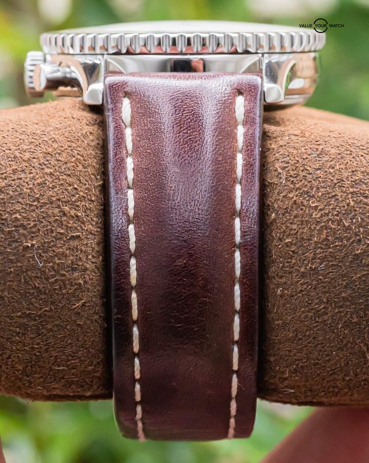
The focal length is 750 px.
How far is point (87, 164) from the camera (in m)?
0.101
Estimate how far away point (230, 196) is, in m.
0.099
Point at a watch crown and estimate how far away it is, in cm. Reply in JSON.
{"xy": [30, 71], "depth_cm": 12.5}
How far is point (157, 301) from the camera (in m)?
0.098
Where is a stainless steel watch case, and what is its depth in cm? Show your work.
Position in the image: (177, 56)
Opposite edges: (27, 58), (316, 53)
Apparent span = √((316 − 27)² + (58 − 53)²) = 289 px
Physical span ≈ 4.3 cm
Distance from the camera = focal length × physical span / apparent span = 750 × 4.3 / 289 = 11.2 cm
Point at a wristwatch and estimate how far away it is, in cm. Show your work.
Position in the image: (183, 205)
Opposite edges: (177, 24), (186, 439)
Apparent span = √((186 − 177)² + (439 − 24)²) = 415 px
Physical span ≈ 5.5 cm
Distance from the camera = focal length × physical span / apparent span = 750 × 5.5 / 415 = 9.9 cm
